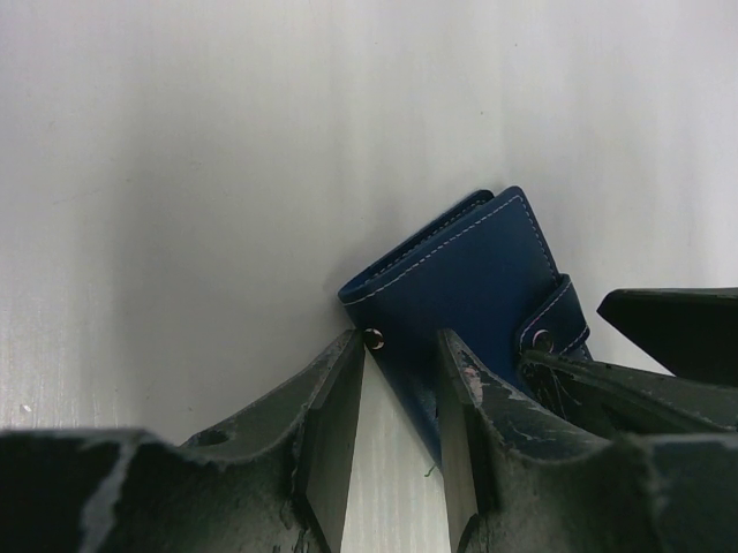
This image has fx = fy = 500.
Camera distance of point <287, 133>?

It's roughly 13.4 cm from the lens.

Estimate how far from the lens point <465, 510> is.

Looks like 8.6 cm.

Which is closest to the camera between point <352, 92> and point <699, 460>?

Point <699, 460> is closer.

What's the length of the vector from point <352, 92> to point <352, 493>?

Just about 11.6 cm.

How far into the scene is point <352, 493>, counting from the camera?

Its depth is about 14.4 cm.

